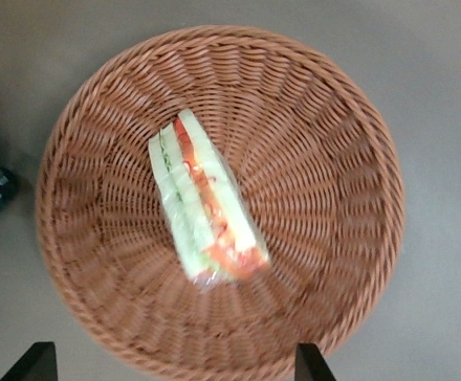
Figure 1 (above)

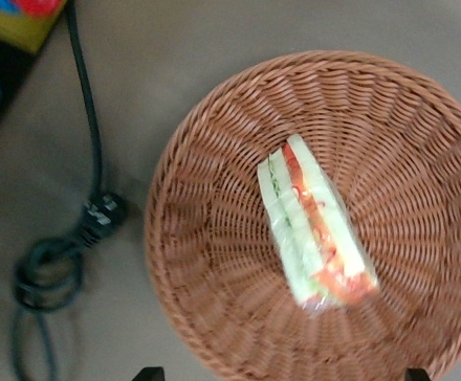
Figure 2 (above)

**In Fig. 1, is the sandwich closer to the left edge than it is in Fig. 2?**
yes

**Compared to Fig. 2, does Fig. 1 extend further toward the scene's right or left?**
right

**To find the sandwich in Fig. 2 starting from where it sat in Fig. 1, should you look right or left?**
right

